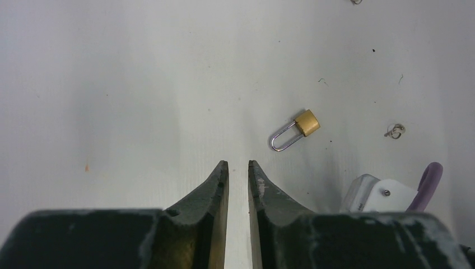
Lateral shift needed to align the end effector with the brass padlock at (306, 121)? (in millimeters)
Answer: 91 millimetres to the right
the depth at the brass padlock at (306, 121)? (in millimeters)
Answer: 331 millimetres
